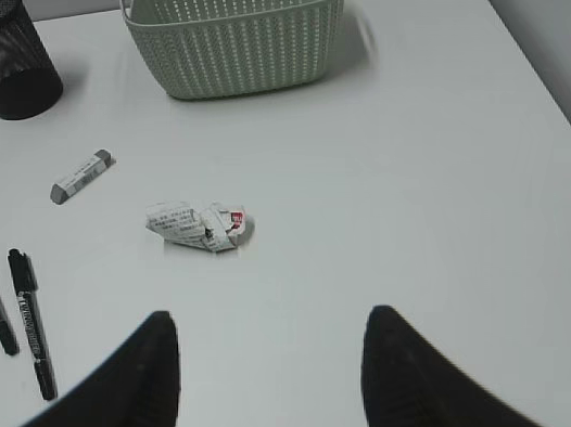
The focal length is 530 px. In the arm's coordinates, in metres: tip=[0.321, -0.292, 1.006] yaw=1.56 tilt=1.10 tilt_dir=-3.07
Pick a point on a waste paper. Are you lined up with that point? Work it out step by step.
Waste paper: pixel (200, 225)
Spot straight below the gripper: below the image
Offset right in the image: about -0.081 m
Offset up in the image: about 0.203 m
Image right, in the arm's axes = (cos(yaw), sin(yaw)) = (cos(1.56), sin(1.56)) = (0.011, 1.000)
Image up, in the arm's axes = (-sin(yaw), cos(yaw)) = (-1.000, 0.011)
Move = offset right * image right + offset up * image up = -0.081 * (0.011, 1.000) + 0.203 * (-1.000, 0.011) = (-0.204, -0.079) m
New position = tip + move = (0.321, -0.292) + (-0.204, -0.079) = (0.117, -0.371) m
Distance to move = sqrt((-0.204)^2 + (-0.079)^2) = 0.219 m
Lined up (within 0.02 m)? 0.219 >= 0.02, so no
